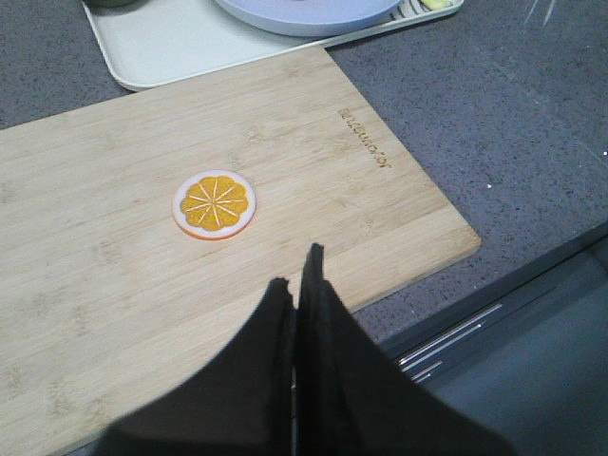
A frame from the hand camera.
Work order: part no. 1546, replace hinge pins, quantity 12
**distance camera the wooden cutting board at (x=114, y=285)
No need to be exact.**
29 centimetres

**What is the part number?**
1546

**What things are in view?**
cutting board, orange slice, white tray, round blue item, countertop, gripper

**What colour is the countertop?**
dark speckled grey

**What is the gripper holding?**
nothing

